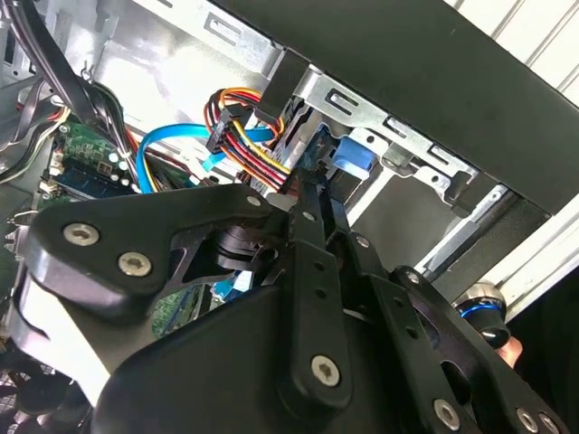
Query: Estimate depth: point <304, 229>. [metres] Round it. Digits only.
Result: 0.11
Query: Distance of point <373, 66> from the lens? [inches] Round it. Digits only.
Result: 5
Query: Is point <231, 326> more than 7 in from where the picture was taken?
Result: no
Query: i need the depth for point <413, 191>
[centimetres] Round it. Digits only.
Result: 24
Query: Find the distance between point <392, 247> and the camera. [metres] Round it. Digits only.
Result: 0.24
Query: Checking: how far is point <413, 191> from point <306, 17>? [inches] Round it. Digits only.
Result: 6
